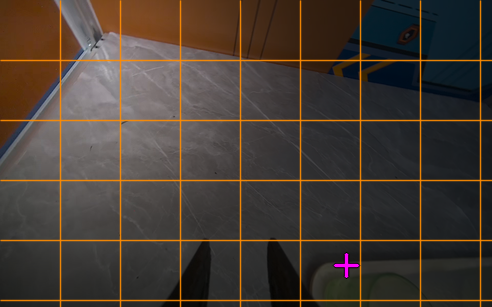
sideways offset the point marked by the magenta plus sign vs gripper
right by 5.8 inches

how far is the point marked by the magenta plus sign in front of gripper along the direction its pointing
3.2 inches

